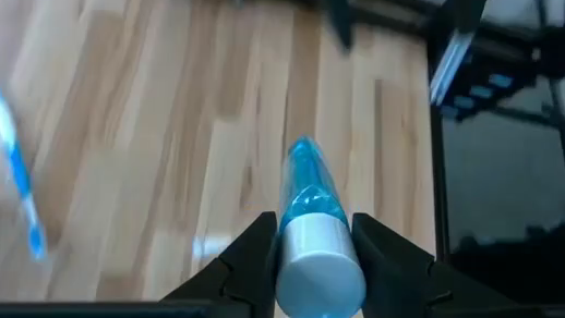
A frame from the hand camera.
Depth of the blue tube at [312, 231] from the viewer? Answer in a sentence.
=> The camera is separated from the blue tube at [312, 231] by 9.1 centimetres.
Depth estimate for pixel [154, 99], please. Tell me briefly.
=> From the lens, pixel [154, 99] is about 42.2 centimetres away.
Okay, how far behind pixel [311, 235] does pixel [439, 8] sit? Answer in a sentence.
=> Seen from the camera, pixel [439, 8] lies further off than pixel [311, 235] by about 49.3 centimetres.
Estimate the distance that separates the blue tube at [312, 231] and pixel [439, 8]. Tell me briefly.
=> The blue tube at [312, 231] and pixel [439, 8] are 61.1 centimetres apart.
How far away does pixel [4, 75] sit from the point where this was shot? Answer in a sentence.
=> As far as I can tell, pixel [4, 75] is 38.2 centimetres from the camera.
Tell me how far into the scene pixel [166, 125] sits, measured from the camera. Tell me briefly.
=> The depth at pixel [166, 125] is 41.6 centimetres.
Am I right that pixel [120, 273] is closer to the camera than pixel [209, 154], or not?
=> Yes
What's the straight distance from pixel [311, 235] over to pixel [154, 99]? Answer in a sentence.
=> A straight line from pixel [311, 235] to pixel [154, 99] would be 37.9 centimetres long.
